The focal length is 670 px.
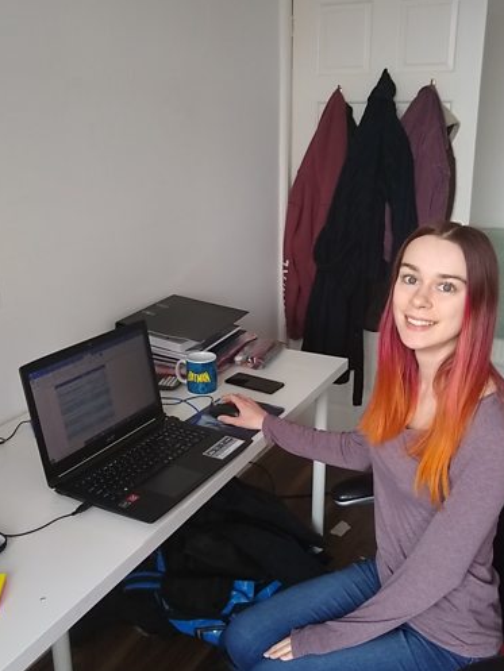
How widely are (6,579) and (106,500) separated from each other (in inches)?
9.4

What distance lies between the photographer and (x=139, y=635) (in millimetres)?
1906

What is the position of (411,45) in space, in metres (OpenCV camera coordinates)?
(0.60, -1.09, 2.53)

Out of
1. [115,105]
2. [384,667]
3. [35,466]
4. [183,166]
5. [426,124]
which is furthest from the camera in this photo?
[426,124]

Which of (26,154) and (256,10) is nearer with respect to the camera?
(26,154)

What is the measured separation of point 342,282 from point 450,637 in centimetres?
166

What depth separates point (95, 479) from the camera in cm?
133

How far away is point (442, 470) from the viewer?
1134 millimetres

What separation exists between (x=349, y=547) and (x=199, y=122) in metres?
1.49

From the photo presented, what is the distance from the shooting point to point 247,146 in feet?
8.02

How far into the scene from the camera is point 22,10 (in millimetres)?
1469

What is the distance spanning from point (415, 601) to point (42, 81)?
1.35 m

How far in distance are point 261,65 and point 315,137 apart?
0.35 meters

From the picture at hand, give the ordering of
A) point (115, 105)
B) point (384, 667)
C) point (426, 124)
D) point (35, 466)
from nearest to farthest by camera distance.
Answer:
point (384, 667), point (35, 466), point (115, 105), point (426, 124)

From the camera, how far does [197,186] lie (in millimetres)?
2185

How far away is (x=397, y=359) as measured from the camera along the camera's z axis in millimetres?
1300

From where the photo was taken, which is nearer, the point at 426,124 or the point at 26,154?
the point at 26,154

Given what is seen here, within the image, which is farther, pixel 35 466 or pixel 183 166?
pixel 183 166

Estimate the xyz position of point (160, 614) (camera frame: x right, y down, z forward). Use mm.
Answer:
(-250, 762, 1828)

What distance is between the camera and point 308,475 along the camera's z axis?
272 centimetres

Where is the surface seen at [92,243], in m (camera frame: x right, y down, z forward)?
(-0.42, -0.24, 1.77)

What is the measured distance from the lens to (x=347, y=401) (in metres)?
3.05

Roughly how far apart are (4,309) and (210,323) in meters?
0.59
